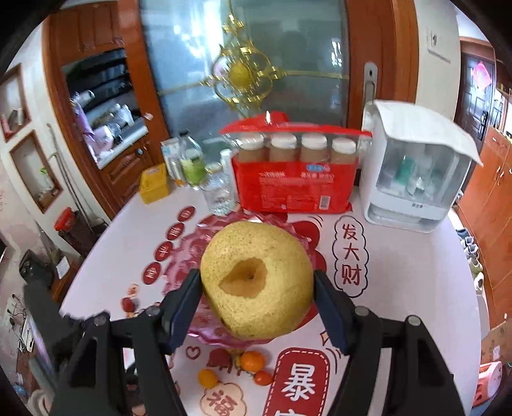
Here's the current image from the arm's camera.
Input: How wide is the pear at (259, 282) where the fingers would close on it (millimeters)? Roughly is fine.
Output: Approximately 61 mm
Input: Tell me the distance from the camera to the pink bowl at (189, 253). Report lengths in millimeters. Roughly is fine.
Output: Approximately 381 mm
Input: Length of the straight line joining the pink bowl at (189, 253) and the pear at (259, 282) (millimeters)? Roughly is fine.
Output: Approximately 320 mm
